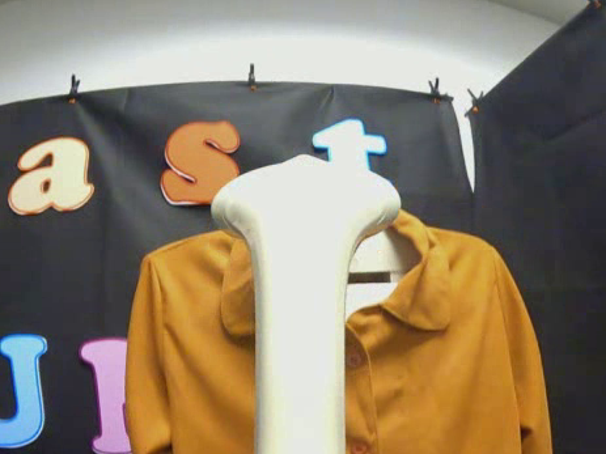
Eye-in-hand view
Distance of the spot at [18, 26] from the lens, in centimeters? Number only.
Answer:
120.7
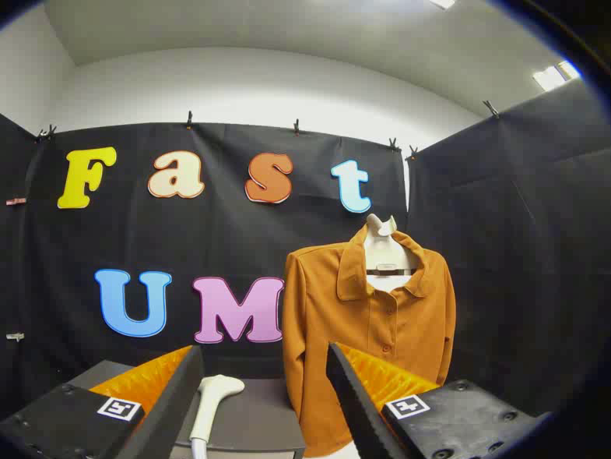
Distance of the orange shirt at [370, 332] from the lens, in centimeters? Number only.
Answer:
47.7
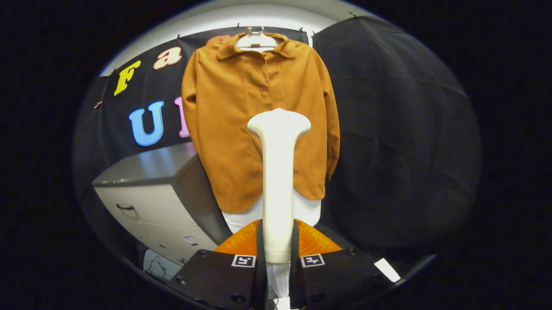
Distance of the shirt at [231, 115] from the lens, in centimeters? Number only.
Answer:
32.7
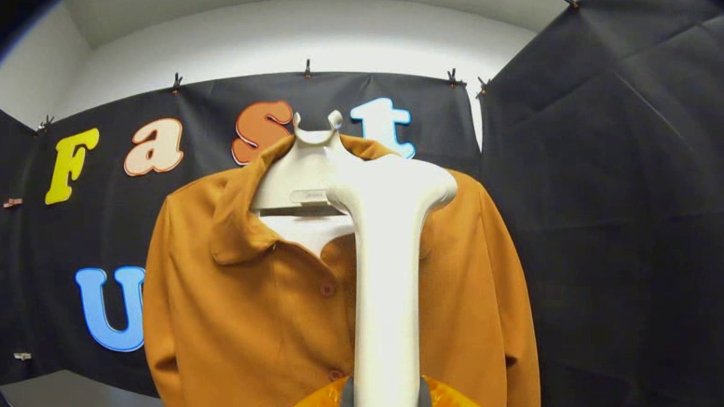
Distance of the white garment steamer at [387, 308] from the lens, in centimeters? Number only.
Answer:
12.0
